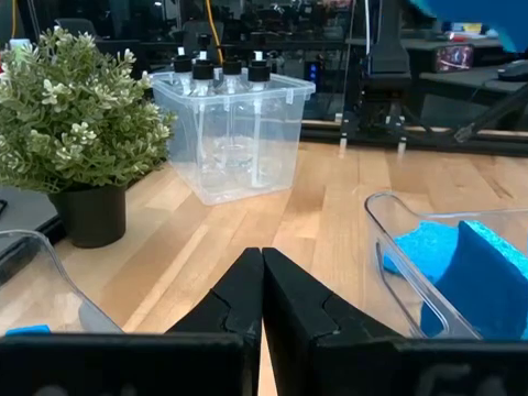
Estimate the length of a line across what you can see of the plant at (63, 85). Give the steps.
Physical size ≈ 15.1 cm
Opposite edges: (63, 30), (63, 189)
Apparent size = 189 - 30 = 159 px
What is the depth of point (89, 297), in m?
0.333
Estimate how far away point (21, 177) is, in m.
0.313
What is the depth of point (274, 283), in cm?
8.2
